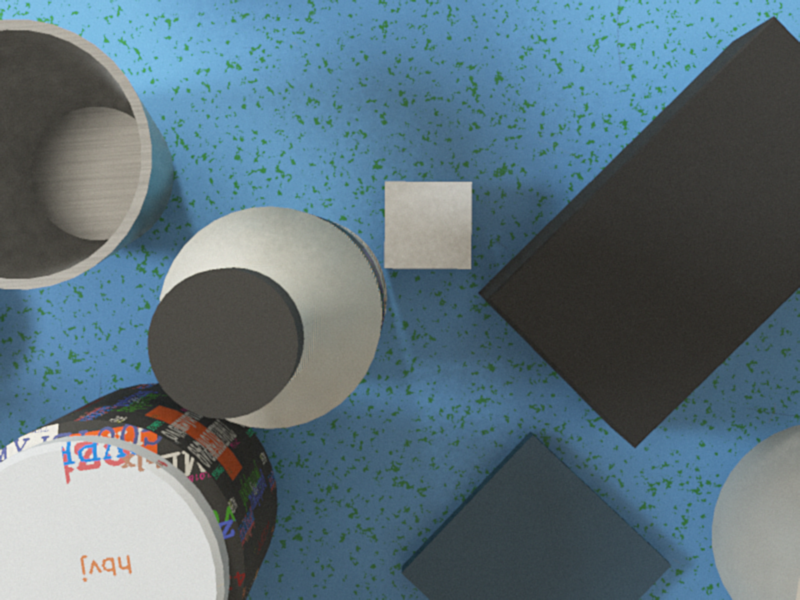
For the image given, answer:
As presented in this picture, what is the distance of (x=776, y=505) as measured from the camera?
43.4 centimetres

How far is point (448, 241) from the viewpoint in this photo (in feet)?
1.515

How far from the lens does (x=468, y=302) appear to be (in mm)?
493

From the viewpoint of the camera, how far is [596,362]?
1.436 feet

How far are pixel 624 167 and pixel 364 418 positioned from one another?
138 mm

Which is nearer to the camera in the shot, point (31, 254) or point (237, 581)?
point (237, 581)

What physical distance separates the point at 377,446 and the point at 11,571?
0.536 feet

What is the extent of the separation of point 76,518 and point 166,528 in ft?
0.083

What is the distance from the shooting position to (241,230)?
33.8 cm

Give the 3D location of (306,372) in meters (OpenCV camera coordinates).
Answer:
(-0.023, 0.018, 0.319)

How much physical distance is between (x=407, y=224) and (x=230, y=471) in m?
0.109

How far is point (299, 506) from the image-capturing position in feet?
1.629

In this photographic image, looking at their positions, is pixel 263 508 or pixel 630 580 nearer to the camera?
pixel 263 508

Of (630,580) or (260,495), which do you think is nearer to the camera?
(260,495)

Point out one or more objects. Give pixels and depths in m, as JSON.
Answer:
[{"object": "cube", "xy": [428, 225], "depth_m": 0.462}, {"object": "cup", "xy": [71, 157], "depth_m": 0.487}]

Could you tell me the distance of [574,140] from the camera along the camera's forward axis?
1.609 feet

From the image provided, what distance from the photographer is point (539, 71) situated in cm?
48.9

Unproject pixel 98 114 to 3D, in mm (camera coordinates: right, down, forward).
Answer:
(-111, -68, 486)
